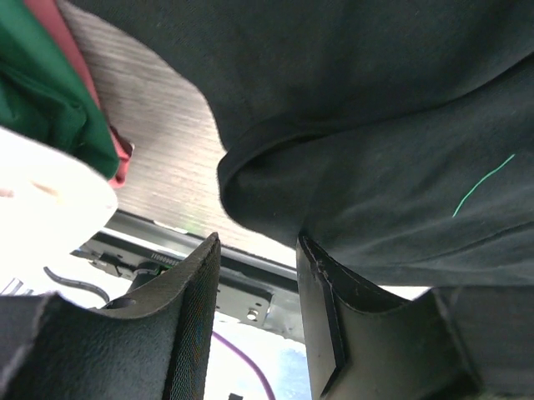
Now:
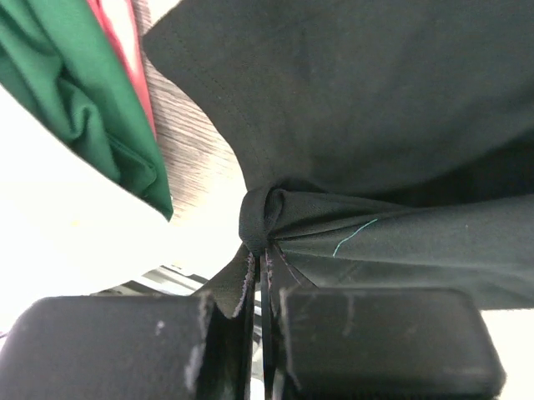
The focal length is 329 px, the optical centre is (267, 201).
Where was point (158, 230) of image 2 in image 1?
[88, 184]
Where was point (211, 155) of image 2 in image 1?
[157, 83]
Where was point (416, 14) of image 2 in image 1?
out of view
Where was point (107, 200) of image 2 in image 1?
[6, 152]
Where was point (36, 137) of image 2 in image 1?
out of view
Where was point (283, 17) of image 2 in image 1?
out of view
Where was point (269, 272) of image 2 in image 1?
on the gripper
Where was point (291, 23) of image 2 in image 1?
out of view
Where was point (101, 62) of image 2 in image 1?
out of view
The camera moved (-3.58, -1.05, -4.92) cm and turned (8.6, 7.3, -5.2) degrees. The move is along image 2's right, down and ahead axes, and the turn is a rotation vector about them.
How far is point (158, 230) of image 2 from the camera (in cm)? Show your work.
Match in image 1: (88, 184)
Lens distortion: small
Without the rotation = (88, 184) rotated by (-8.6, -7.3, 5.2) degrees = (30, 215)
Disparity in x = 30 - 158 = -128 px
Pixels from centre = 30 - 267 = -237 px
Depth = (focal length × move right - pixels from centre × move ahead) / disparity = (329 × (-3.58) - (-237) × (-4.92)) / (-128) = (-1177.82 - 1166.04) / (-128) = -2343.86 / (-128) = 18.3 cm
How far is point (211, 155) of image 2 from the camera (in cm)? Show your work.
Match in image 1: (157, 83)
Lens distortion: small
Without the rotation = (157, 83) rotated by (-8.6, -7.3, 5.2) degrees = (123, 121)
Disparity in x = 123 - 211 = -88 px
Pixels from centre = 123 - 267 = -144 px
Depth = (focal length × move right - pixels from centre × move ahead) / disparity = (329 × (-3.58) - (-144) × (-4.92)) / (-88) = (-1177.82 - 708.48) / (-88) = -1886.3 / (-88) = 21.4 cm
